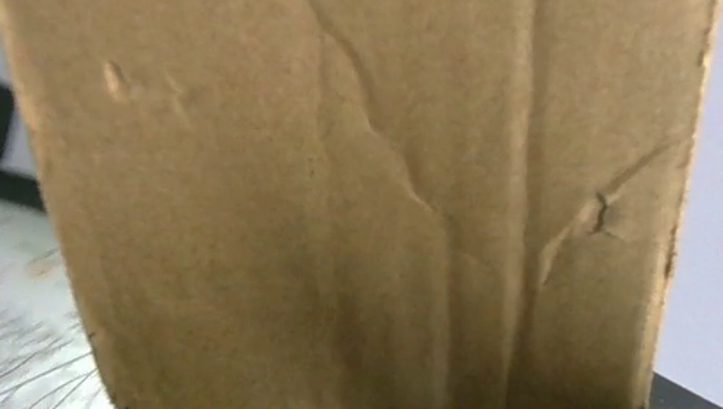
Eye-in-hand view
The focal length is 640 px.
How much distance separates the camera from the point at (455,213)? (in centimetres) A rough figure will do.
6 cm.
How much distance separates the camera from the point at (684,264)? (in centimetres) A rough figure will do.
43 cm.
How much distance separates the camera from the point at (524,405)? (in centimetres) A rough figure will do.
7 cm.
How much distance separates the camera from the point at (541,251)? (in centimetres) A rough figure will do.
6 cm.
